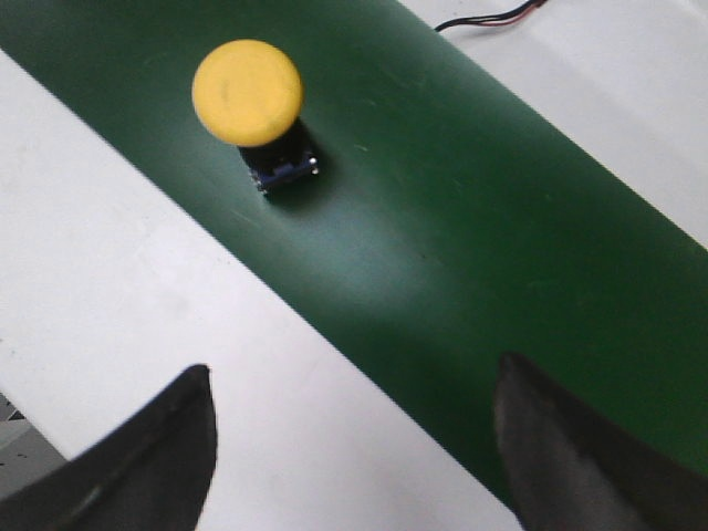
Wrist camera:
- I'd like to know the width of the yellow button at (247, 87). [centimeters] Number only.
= 3.6
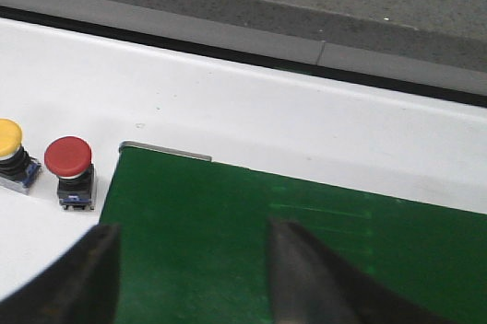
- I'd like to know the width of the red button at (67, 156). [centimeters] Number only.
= 3.7
